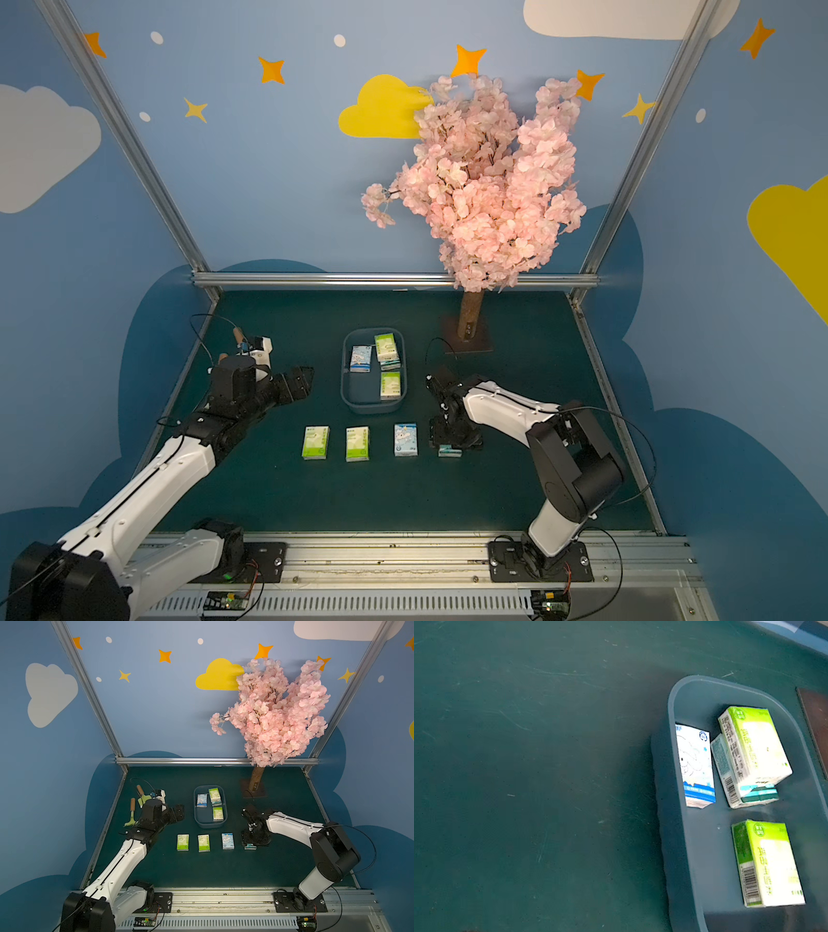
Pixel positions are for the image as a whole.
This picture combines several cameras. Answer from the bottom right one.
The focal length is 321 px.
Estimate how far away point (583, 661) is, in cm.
32.8
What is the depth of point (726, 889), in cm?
28.9
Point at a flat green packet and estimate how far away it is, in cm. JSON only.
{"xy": [767, 862], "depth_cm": 28.8}
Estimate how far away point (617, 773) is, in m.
0.292
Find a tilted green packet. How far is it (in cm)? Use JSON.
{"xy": [754, 747], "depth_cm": 30.5}
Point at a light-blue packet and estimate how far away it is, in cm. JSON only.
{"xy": [693, 766], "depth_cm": 30.0}
